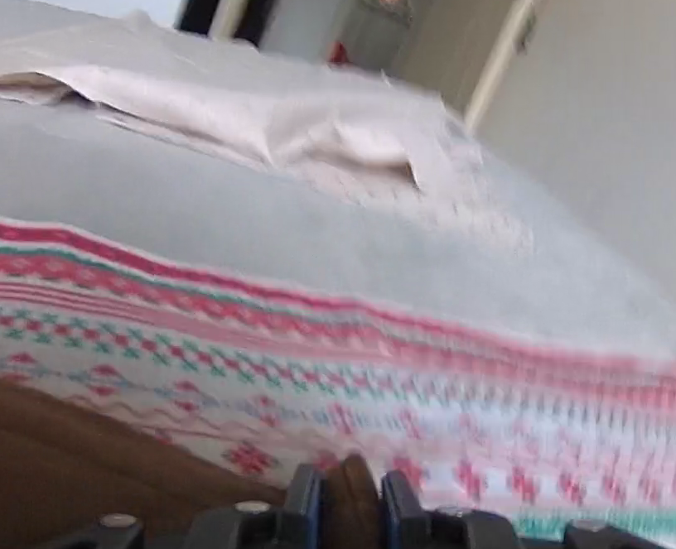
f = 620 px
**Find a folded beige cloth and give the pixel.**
(214, 110)

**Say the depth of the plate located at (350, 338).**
Not in this picture.

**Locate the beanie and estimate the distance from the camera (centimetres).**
Beanie not found.

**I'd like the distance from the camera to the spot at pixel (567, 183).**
Around 144.7 centimeters.

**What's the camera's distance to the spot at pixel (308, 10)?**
Around 323.9 centimeters.

